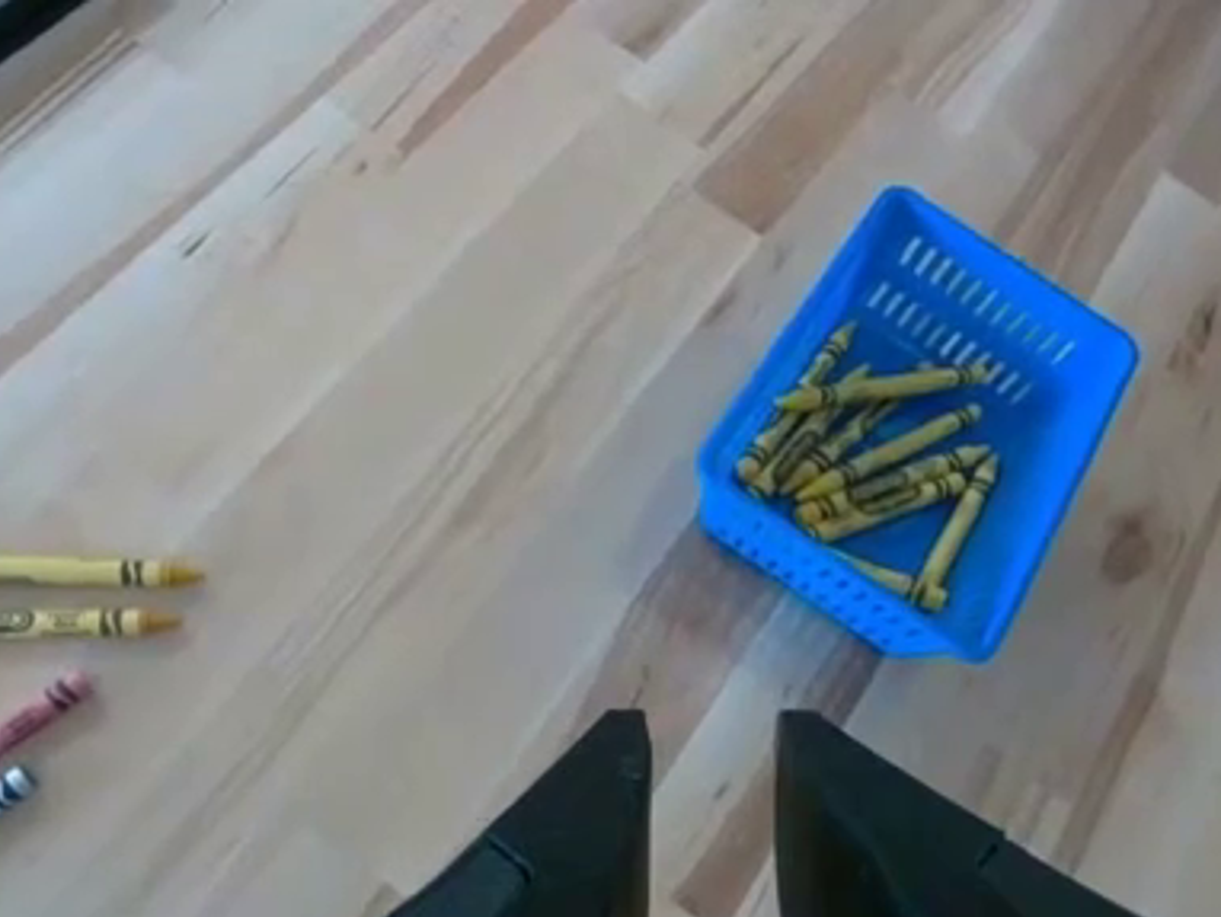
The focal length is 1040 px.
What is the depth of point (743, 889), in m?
0.35
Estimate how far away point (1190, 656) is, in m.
0.41
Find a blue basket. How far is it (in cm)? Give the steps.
Pixel: (947, 301)
Edges: (812, 603), (1032, 274)
Apparent span = √((1032 - 812)² + (603 - 274)²) = 396 px
Actual span ≈ 15.1 cm
Distance from the camera = focal length × actual span / apparent span = 1040 × 15.1 / 396 = 39.7 cm
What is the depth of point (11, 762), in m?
0.32
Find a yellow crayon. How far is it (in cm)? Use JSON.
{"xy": [30, 621], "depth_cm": 32.8}
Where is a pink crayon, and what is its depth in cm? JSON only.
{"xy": [65, 691], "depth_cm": 32.3}
